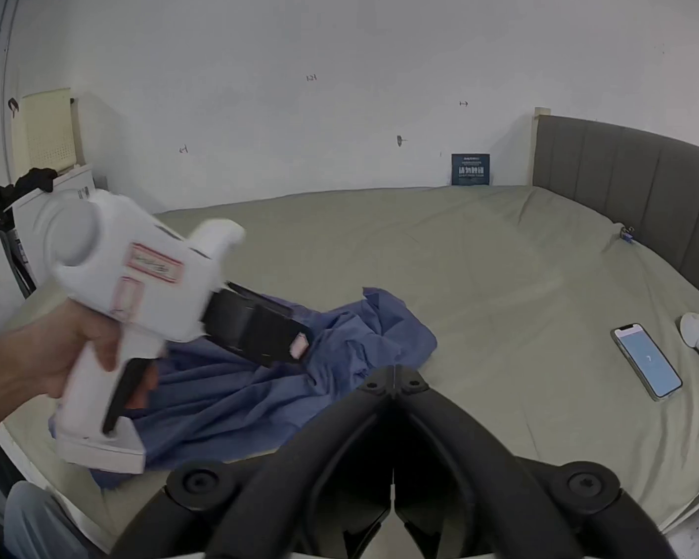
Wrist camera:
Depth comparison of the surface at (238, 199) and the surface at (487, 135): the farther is the surface at (238, 199).
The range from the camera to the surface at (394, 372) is 10.3 cm.
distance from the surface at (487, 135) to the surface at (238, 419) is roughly 122.5 cm
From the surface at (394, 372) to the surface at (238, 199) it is 126.3 cm.
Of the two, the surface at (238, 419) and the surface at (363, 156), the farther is the surface at (363, 156).
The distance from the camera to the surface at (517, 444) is 22.7 cm.
